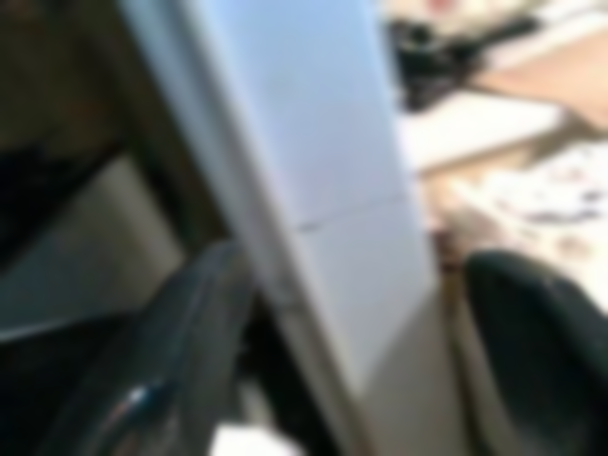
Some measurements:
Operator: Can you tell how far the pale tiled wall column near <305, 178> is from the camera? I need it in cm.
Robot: ~43.8 cm
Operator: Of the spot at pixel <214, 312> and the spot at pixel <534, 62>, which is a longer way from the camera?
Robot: The spot at pixel <534, 62>
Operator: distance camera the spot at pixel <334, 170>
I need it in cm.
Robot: ~43.7 cm
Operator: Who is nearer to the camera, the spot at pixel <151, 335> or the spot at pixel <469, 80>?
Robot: The spot at pixel <151, 335>
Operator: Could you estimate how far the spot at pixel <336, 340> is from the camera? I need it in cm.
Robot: ~54.4 cm
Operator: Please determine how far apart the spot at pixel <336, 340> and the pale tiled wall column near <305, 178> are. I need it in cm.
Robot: ~22.3 cm
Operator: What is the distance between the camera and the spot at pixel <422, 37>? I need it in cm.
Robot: ~89.4 cm
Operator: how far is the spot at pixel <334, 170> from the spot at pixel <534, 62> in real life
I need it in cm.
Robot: ~61.0 cm
